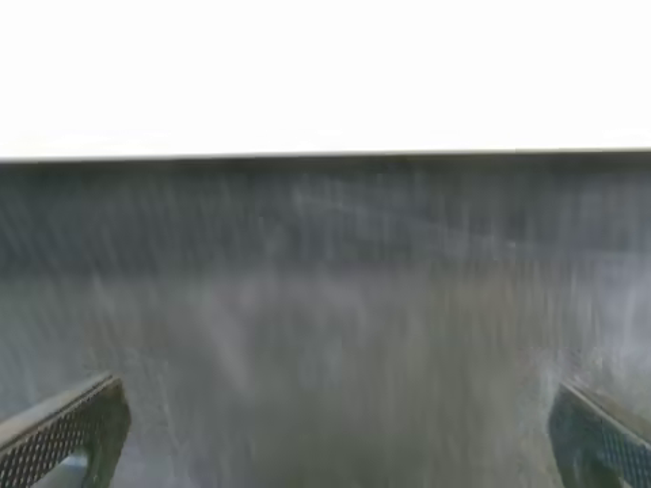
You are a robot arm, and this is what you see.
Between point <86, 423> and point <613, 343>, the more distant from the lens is point <613, 343>.
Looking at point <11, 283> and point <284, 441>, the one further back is point <11, 283>.
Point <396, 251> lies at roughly 297 mm from the camera.
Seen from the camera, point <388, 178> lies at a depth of 335 mm.
